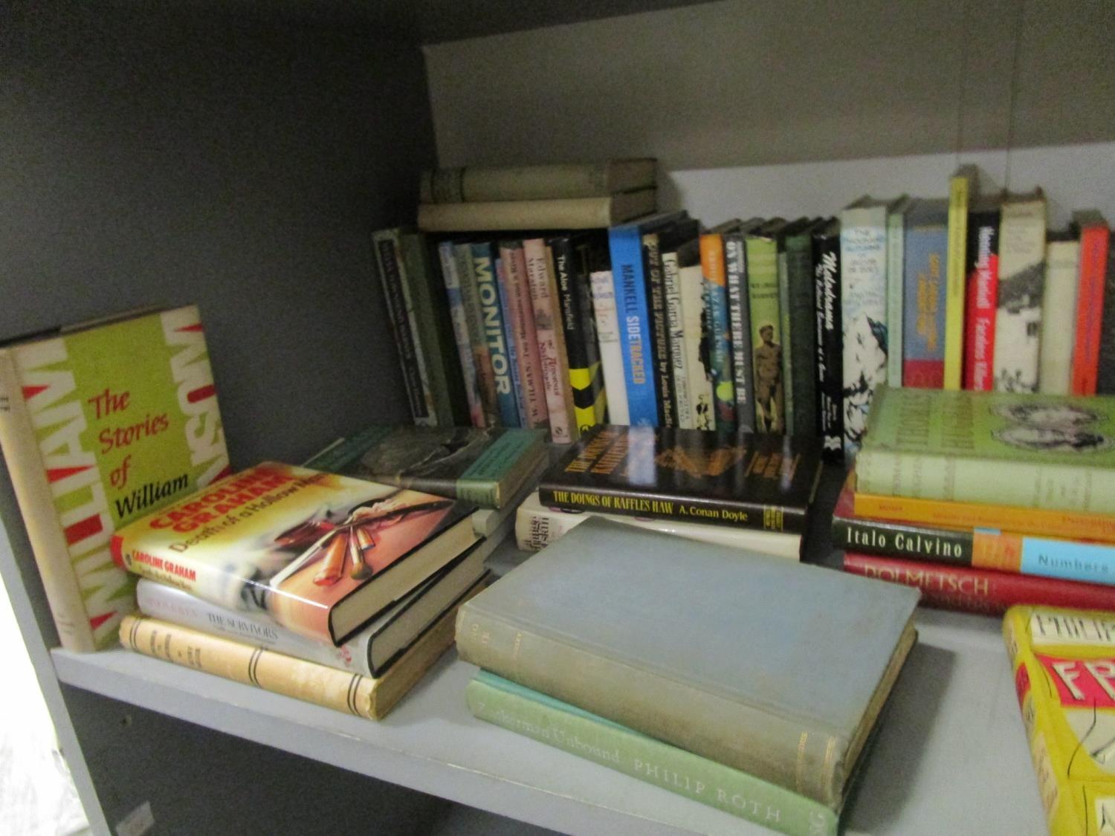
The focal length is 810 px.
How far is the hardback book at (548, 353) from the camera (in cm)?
91.2
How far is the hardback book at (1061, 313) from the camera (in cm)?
71.8
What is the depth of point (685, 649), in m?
0.53
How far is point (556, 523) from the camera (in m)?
0.72
